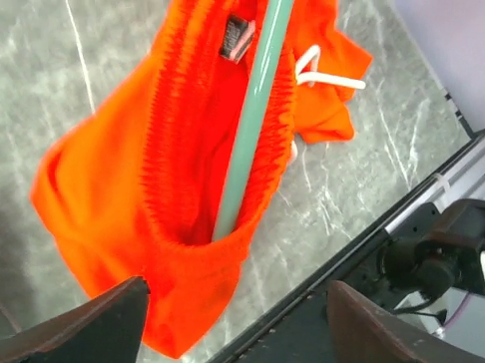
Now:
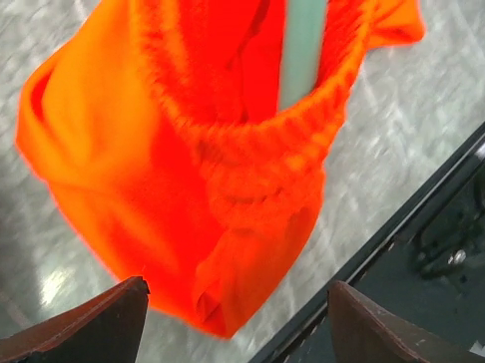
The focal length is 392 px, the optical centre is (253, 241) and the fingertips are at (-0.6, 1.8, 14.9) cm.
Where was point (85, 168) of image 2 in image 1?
[82, 226]
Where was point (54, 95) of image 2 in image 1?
[65, 170]
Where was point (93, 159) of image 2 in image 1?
[89, 221]
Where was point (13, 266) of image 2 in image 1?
[16, 290]
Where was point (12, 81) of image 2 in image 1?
[30, 146]
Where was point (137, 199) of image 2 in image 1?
[120, 255]
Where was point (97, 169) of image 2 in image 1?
[92, 229]
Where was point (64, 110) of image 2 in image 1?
[71, 183]
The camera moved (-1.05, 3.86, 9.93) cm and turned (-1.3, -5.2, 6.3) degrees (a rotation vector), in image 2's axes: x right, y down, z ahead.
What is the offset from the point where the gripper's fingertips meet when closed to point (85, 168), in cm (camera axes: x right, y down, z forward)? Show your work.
Same point in image 1: (82, 226)
Lens distortion: small
With the camera's turn undone = (82, 226) rotated by (1.3, 5.2, -6.3) degrees = (122, 234)
Disparity in y = 234 − 168 = 66 px
Pixels from centre = 234 − 241 = -7 px
Depth = (focal length × move down − pixels from centre × move ahead) ÷ disparity = (392 × 3.86 − (-7) × 9.93) ÷ 66 = (1513.12 − (-69.51)) ÷ 66 = 1582.63 ÷ 66 = 24.0 cm
Right of the camera = (x − centre x) × depth ÷ focal length = (85 − 253) × 24.0 ÷ 392 = -10.3 cm
Down from the camera = (y − centre y) × depth ÷ focal length = (168 − 241) × 24.0 ÷ 392 = -4.5 cm
From the fingertips = (right, down, depth) − fingertips = (-10.3, -4.5, 24.0) − (-0.6, 1.8, 14.9) = (-9.7, -6.3, 9.1) cm
Is that point where the fingertips would close? no
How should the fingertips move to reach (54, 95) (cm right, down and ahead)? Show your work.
Same point in image 1: (65, 170)
Lens distortion: small
With the camera's turn undone = (65, 170) rotated by (1.3, 5.2, -6.3) degrees = (100, 182)
Disparity in y = 182 − 95 = 87 px
Pixels from centre = 182 − 241 = -59 px
Depth = (focal length × move down − pixels from centre × move ahead) ÷ disparity = (392 × 3.86 − (-59) × 9.93) ÷ 87 = (1513.12 − (-585.87)) ÷ 87 = 2098.99 ÷ 87 = 24.1 cm
Right of the camera ≈ -12.4 cm
Down from the camera ≈ -9.1 cm
From the fingertips = (right, down, depth) − fingertips = (-12.4, -9.1, 24.1) − (-0.6, 1.8, 14.9) = (-11.8, -10.9, 9.2) cm
Is that point where the fingertips would close? no
